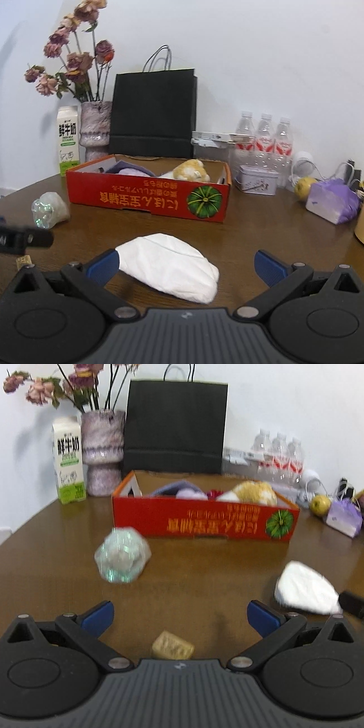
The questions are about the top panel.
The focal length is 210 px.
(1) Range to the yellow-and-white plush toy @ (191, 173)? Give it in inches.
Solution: 14.0 in, roughly.
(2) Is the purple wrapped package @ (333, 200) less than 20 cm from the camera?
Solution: no
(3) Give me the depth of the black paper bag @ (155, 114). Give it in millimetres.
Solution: Roughly 569 mm from the viewpoint.
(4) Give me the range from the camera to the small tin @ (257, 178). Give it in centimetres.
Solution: Roughly 52.7 cm.
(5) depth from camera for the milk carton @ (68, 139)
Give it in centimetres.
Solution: Its depth is about 59.8 cm.
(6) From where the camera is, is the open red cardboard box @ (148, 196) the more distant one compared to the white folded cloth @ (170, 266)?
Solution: yes
